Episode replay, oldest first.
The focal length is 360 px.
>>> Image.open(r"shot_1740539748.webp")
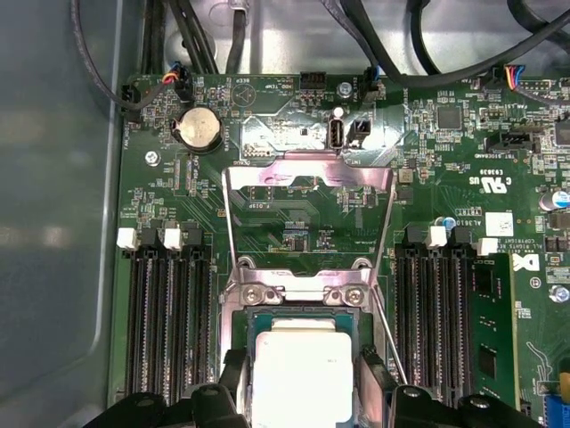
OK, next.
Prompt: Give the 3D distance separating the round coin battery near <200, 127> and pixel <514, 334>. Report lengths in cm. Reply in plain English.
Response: That's roughly 15.8 centimetres.

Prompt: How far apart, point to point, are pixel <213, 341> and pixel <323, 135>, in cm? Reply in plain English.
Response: roughly 11.2 centimetres

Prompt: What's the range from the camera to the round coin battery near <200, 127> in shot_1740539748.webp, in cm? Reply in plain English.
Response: It's roughly 16.9 centimetres from the lens.

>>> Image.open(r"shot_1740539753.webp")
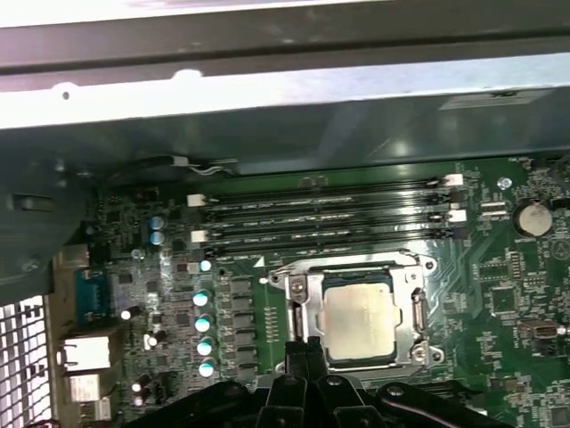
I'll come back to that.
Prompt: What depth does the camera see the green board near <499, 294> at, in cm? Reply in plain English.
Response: The depth is 21.7 centimetres.

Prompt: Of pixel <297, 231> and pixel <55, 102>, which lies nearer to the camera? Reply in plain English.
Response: Pretty sure it's pixel <55, 102>.

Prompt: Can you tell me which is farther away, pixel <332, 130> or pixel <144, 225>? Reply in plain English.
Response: Pixel <144, 225> lies farther out.

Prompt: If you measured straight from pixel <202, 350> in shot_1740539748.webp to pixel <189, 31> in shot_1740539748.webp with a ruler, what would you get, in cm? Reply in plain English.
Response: 16.5 centimetres

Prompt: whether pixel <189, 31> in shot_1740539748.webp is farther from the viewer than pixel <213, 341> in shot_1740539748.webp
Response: Yes

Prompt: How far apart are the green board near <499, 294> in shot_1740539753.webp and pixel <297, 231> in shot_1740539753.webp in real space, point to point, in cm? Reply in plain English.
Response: Roughly 13.1 centimetres in a straight line.

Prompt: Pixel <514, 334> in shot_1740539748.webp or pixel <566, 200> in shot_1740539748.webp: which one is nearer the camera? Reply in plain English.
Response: I'd say pixel <514, 334> in shot_1740539748.webp.

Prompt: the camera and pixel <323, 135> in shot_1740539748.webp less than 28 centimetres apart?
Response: Yes

